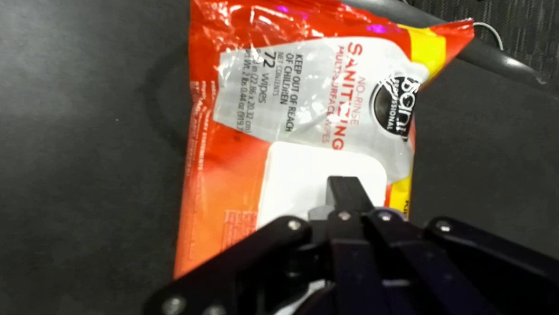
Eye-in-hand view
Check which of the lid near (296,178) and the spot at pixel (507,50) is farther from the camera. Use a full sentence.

Of the pair the lid near (296,178) and the spot at pixel (507,50), the one farther out is the spot at pixel (507,50).

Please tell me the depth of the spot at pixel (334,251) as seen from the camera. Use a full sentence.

The camera sees the spot at pixel (334,251) at a depth of 9.8 centimeters.

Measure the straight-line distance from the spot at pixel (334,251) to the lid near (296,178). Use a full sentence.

The spot at pixel (334,251) and the lid near (296,178) sit about 8.4 centimeters from each other.

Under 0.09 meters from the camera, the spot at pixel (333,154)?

No.

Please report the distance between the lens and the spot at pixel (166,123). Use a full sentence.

Relative to the camera, the spot at pixel (166,123) sits at a depth of 21.2 centimeters.

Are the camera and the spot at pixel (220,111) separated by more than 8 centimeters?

Yes.

